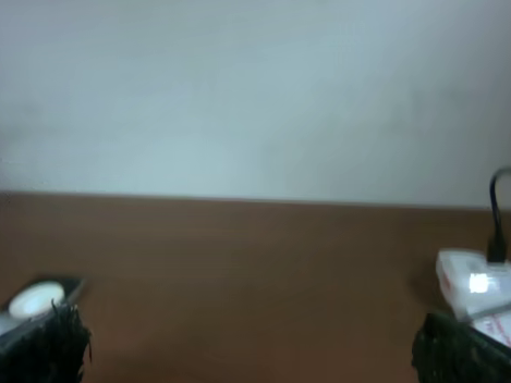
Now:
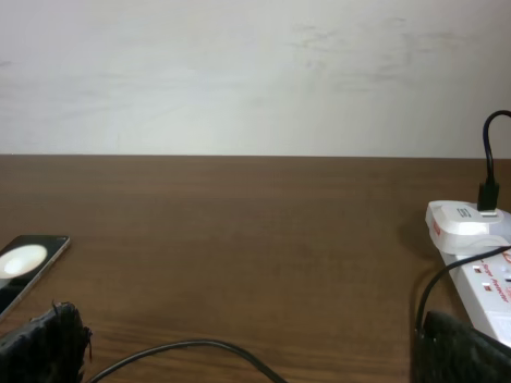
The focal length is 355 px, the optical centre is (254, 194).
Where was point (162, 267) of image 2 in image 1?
[175, 311]
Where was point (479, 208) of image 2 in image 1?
[489, 261]
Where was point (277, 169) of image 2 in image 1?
[287, 214]
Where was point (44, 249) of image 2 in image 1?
[60, 287]
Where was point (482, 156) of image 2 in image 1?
[488, 206]
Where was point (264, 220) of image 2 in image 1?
[275, 266]
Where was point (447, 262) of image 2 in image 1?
[458, 316]
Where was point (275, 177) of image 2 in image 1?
[285, 223]
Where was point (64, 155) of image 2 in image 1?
[81, 193]
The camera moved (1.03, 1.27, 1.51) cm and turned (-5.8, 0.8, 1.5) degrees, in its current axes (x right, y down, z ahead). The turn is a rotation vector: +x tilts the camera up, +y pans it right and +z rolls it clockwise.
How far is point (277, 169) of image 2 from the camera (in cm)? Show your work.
Same point in image 1: (287, 214)
Lens distortion: small
Without the rotation = (287, 214) rotated by (5.8, -0.8, -1.5) degrees = (282, 177)
Parallax in y = 177 - 169 = 8 px, too small to triangulate
Estimated depth ≈ 58.9 cm
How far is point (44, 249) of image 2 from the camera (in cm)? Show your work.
Same point in image 1: (60, 287)
Lens distortion: small
Without the rotation = (60, 287) rotated by (5.8, -0.8, -1.5) degrees = (60, 255)
Parallax in x = 60 - 44 = 16 px
Pixels from centre = 60 - 254 = -194 px
Depth = (focal length · move right - pixels from centre · move ahead) / parallax = (355 · 1.03 - (-194) · 1.51) / 16 = (365.65 - (-292.94)) / 16 = 658.59 / 16 = 41.2 cm
